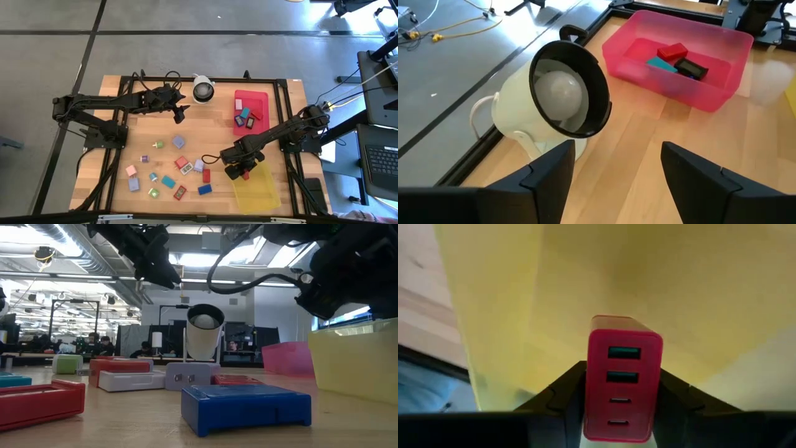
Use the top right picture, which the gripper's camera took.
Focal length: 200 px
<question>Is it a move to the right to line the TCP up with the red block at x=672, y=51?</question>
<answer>yes</answer>
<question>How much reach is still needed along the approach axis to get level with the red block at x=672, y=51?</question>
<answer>0.387 meters</answer>
